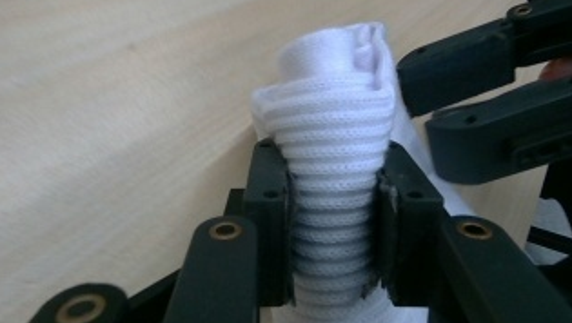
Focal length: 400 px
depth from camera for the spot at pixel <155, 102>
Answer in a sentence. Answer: The depth of the spot at pixel <155, 102> is 137 mm.
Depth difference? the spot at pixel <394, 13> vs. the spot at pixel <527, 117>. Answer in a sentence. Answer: Behind the spot at pixel <527, 117>, at a greater camera distance, sits the spot at pixel <394, 13>, by 146 mm.
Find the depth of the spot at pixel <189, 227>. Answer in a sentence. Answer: The spot at pixel <189, 227> sits 127 mm from the camera.
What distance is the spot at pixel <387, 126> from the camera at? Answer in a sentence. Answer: The image puts the spot at pixel <387, 126> at a depth of 92 mm.
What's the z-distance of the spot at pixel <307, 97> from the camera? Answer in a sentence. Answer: The spot at pixel <307, 97> is at a depth of 89 mm.
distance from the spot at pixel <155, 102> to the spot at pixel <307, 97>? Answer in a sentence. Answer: The estimated distance from the spot at pixel <307, 97> to the spot at pixel <155, 102> is 70 mm.
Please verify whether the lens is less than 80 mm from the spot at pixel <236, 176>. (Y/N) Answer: N
